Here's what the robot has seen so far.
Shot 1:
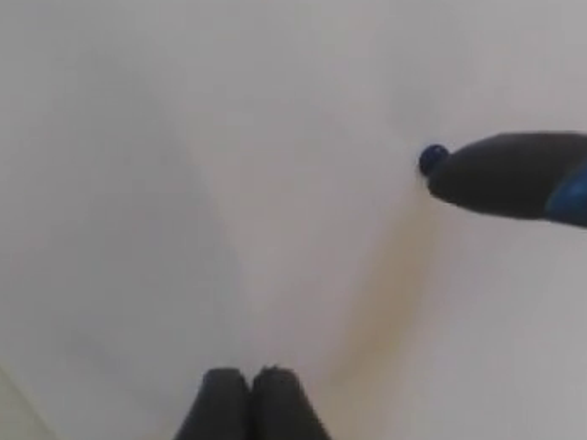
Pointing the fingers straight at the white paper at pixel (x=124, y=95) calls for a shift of 1.8cm to the left and 4.5cm up.
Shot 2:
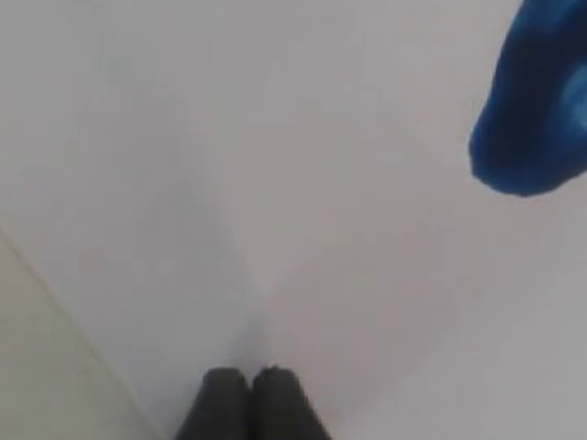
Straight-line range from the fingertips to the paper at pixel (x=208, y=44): 5.6cm.
